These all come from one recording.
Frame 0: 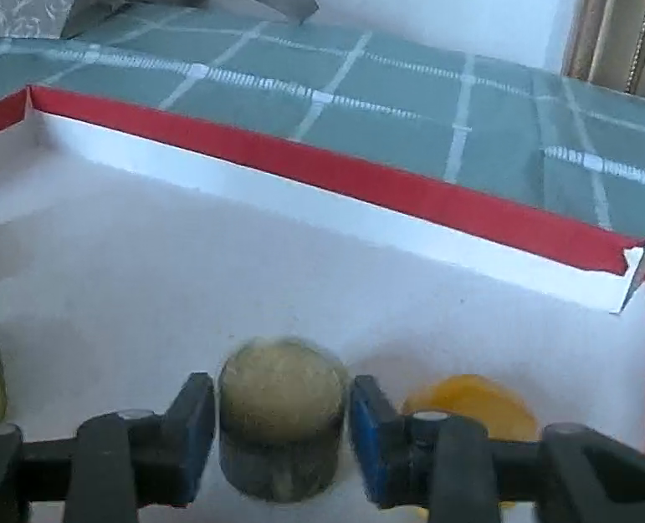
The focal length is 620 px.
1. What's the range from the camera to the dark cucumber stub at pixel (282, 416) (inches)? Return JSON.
{"answer_in": 5.2}
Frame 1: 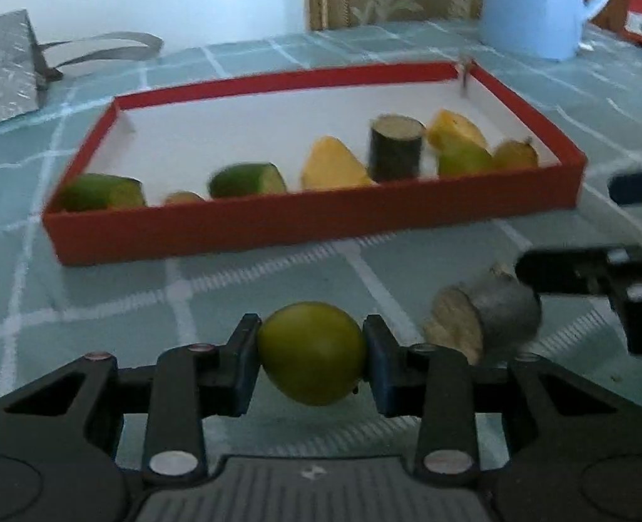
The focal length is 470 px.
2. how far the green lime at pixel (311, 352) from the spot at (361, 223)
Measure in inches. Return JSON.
{"answer_in": 5.0}
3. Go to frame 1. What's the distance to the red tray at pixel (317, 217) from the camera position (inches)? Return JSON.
{"answer_in": 9.4}
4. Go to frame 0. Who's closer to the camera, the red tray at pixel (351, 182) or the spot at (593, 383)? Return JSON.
{"answer": "spot at (593, 383)"}
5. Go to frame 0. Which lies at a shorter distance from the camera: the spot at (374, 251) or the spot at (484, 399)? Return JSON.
{"answer": "spot at (484, 399)"}
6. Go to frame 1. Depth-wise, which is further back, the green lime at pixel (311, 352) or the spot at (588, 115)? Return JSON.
{"answer": "spot at (588, 115)"}
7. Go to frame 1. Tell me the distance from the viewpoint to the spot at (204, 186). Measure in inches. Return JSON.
{"answer_in": 11.6}
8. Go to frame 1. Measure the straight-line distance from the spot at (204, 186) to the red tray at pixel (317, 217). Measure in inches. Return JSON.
{"answer_in": 3.8}
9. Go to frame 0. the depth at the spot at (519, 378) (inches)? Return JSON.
{"answer_in": 8.5}
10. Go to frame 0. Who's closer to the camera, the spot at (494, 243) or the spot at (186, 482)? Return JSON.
{"answer": "spot at (186, 482)"}
